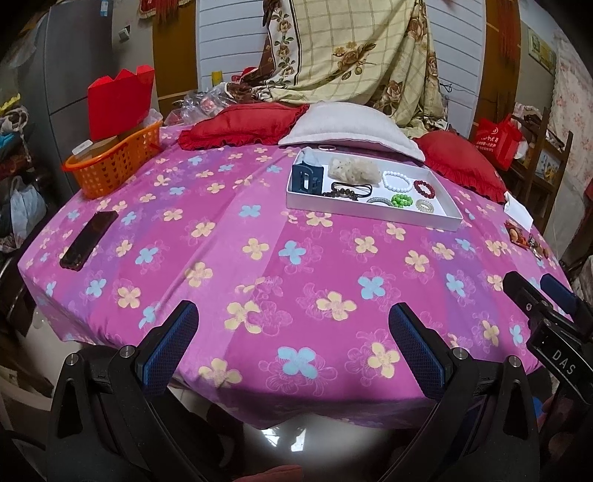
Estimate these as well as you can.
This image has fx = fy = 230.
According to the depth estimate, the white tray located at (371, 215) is 36.8 cm from the camera.
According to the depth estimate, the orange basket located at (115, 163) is 40.6 cm from the camera.
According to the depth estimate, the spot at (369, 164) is 46.0 cm from the camera.
